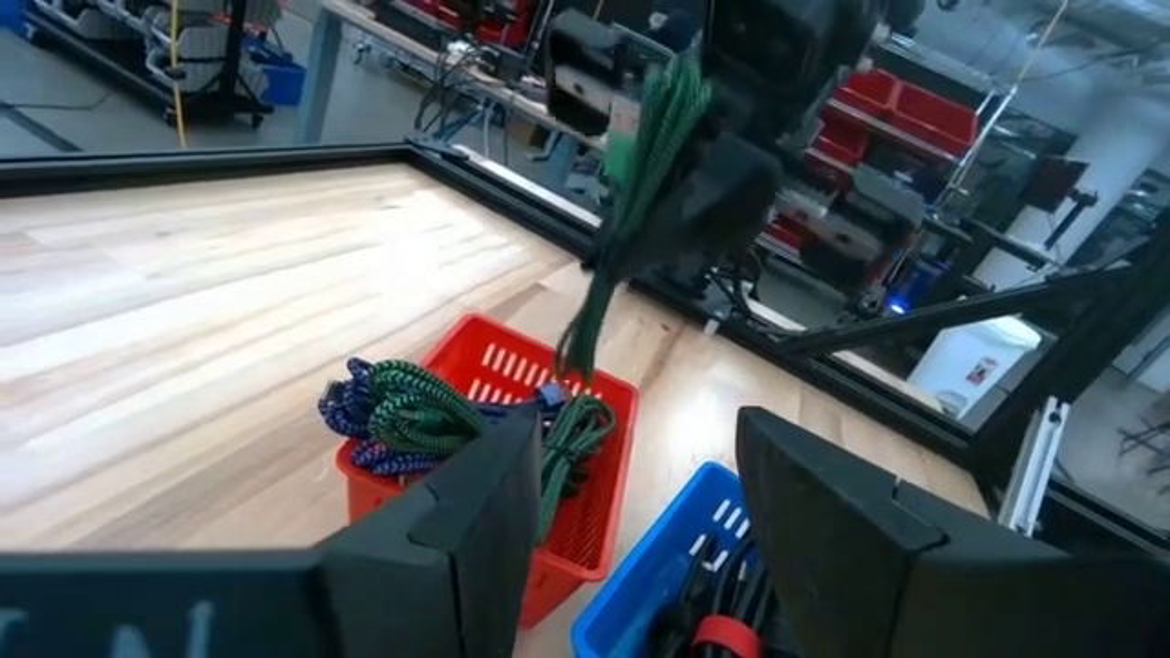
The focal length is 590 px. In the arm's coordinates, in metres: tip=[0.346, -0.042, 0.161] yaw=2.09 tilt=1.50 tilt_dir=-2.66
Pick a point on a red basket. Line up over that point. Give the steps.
Red basket: at (489, 362)
Going straight down, the gripper lands: below the image
Offset right in the image ~ -0.021 m
Offset up in the image ~ 0.217 m
Image right, in the arm's axes = (cos(yaw), sin(yaw)) = (cos(2.09), sin(2.09)) = (-0.496, 0.868)
Image up, in the arm's axes = (-sin(yaw), cos(yaw)) = (-0.868, -0.496)
Move = offset right * image right + offset up * image up = -0.021 * (-0.496, 0.868) + 0.217 * (-0.868, -0.496) = (-0.178, -0.126) m
Goal = tip + move = (0.346, -0.042) + (-0.178, -0.126) = (0.168, -0.168) m
Length of the move = sqrt((-0.178)**2 + (-0.126)**2) = 0.218 m
Lined up before moving (within 0.02 m)? 0.218 >= 0.02, so no
